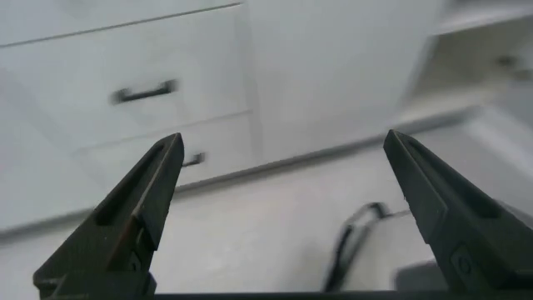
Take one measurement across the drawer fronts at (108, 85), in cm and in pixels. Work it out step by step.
Real size: about 36.1 cm
Edge pixels: (18, 102), (240, 61)
Size in pixels = sqrt((240 - 18)^2 + (102 - 61)^2) = 226 px
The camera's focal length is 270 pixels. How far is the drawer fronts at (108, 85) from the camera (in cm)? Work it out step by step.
Distance from the camera = focal length * real size / size in pixels = 270 * 36.1 / 226 = 43.1 cm
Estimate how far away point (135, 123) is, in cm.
52.0
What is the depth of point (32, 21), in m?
0.353
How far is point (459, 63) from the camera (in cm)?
88.4
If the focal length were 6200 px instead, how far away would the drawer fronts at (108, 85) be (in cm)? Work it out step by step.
Distance from the camera = focal length * real size / size in pixels = 6200 * 36.1 / 226 = 990.4 cm
